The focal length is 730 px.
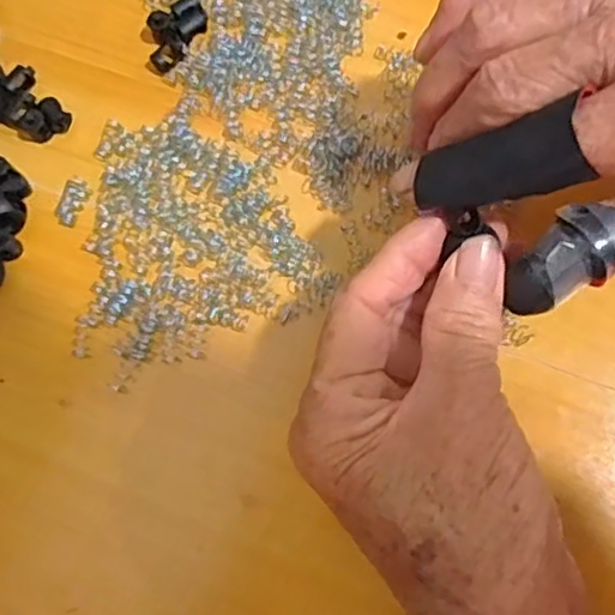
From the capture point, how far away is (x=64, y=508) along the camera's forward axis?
0.905 ft

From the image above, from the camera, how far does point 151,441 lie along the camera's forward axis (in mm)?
278

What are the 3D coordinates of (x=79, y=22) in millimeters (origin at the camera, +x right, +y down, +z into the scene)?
(-102, -130, 330)

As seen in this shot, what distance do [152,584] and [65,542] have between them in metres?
0.037

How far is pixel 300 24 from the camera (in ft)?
1.031

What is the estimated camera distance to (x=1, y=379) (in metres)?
0.289

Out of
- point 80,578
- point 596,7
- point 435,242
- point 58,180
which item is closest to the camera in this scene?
point 596,7

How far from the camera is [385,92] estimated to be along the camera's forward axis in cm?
30.5

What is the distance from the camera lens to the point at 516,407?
0.878 ft

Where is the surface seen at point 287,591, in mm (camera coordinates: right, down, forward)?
(-7, 99, 258)

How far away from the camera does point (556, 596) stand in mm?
183

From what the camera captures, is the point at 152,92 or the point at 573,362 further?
the point at 152,92

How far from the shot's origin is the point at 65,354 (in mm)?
288

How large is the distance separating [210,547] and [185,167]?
0.149 metres

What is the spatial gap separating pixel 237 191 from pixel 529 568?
18.2cm

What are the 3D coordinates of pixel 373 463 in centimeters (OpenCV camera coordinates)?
(1.8, 4.2, 19.9)

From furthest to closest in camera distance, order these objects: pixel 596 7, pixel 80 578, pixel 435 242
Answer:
pixel 80 578 → pixel 435 242 → pixel 596 7

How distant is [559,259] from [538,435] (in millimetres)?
84

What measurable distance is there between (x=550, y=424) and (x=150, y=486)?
150 mm

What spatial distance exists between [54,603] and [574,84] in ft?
0.800

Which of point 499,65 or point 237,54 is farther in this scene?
point 237,54

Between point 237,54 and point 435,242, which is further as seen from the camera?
point 237,54

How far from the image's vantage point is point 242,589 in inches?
10.20
